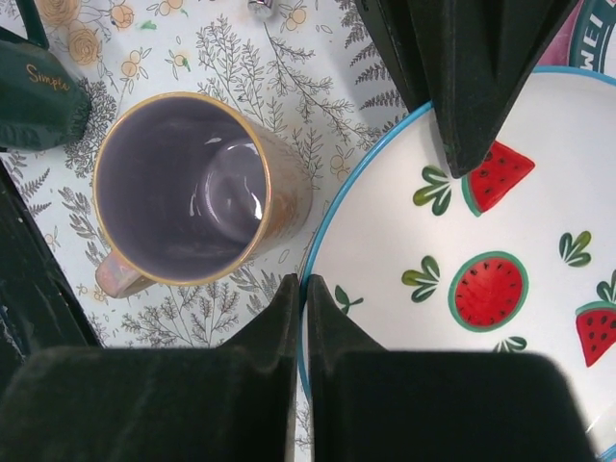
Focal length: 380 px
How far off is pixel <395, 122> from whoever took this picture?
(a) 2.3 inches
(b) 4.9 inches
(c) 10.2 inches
c
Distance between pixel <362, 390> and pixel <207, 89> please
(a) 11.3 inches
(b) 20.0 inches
a
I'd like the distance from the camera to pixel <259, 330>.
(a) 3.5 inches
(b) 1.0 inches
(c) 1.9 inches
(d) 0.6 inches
a
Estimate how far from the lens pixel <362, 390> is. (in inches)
1.3 inches.
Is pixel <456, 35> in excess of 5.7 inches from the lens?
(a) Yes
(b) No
b
